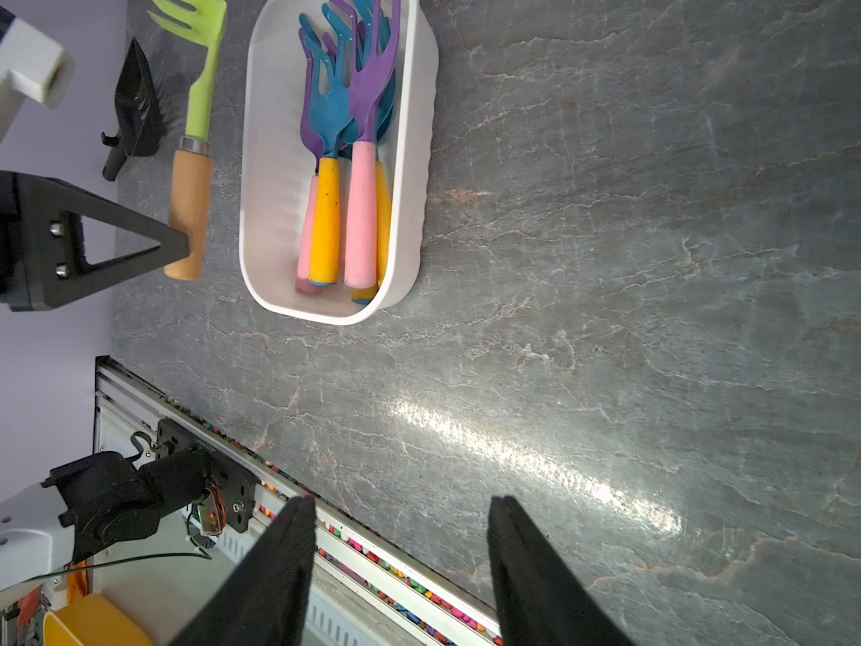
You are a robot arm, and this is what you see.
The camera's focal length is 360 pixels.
gripper move toward the tub at 270,167	left: 11.9 centimetres; up: 5.2 centimetres; forward: 29.1 centimetres
